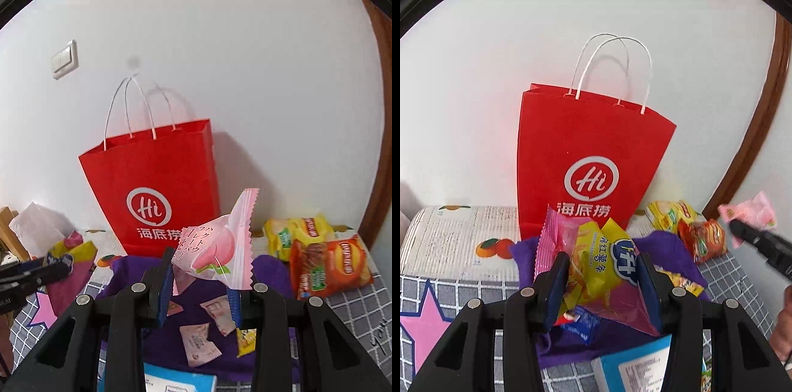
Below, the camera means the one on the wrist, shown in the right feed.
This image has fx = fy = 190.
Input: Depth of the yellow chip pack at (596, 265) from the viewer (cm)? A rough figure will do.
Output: 10cm
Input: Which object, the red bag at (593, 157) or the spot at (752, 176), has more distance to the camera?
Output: the spot at (752, 176)
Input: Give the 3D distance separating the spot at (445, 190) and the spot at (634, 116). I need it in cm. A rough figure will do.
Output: 41cm
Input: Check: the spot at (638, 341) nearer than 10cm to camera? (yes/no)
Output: no
